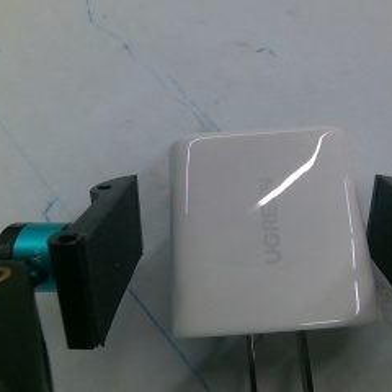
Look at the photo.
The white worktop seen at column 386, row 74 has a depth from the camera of 128 mm.
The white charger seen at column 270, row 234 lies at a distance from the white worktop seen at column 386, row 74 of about 86 mm.
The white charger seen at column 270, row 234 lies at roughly 80 mm from the camera.
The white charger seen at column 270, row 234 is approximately 43 mm in width.
